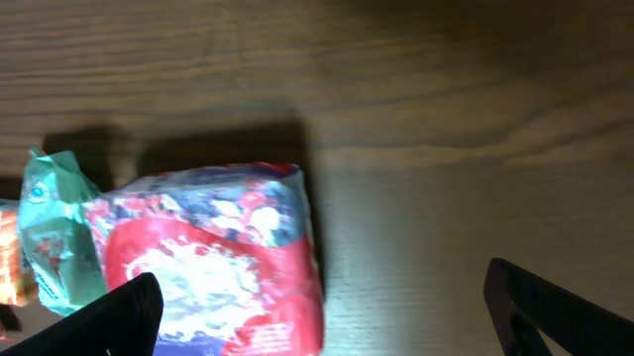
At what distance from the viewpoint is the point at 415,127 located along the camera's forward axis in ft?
0.700

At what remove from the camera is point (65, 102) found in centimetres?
23.1

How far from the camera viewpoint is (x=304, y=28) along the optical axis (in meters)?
0.208

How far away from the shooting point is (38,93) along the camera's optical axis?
0.231m

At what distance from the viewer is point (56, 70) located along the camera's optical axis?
22.7cm

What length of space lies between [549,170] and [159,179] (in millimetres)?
248

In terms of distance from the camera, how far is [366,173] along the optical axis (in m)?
0.222

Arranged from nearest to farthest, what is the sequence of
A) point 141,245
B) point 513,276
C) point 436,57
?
point 513,276, point 141,245, point 436,57

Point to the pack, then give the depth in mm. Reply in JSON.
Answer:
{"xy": [214, 258], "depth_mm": 178}

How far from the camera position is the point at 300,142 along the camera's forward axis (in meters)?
0.222

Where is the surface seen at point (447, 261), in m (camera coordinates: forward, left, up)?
(0.230, -0.095, -0.061)

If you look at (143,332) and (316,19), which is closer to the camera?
(143,332)

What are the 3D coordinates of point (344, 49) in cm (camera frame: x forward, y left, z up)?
(20.8, -2.0, 8.2)

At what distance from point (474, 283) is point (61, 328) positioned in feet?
0.787

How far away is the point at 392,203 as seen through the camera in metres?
0.225

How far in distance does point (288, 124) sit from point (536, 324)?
0.578 ft

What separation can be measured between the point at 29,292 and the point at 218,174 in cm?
18.8

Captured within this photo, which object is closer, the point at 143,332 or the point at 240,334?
the point at 143,332
